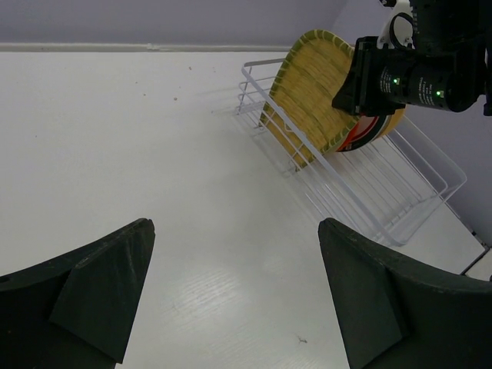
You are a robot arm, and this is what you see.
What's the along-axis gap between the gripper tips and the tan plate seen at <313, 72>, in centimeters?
Something like 37.1 centimeters.

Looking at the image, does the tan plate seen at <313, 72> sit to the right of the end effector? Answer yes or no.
yes

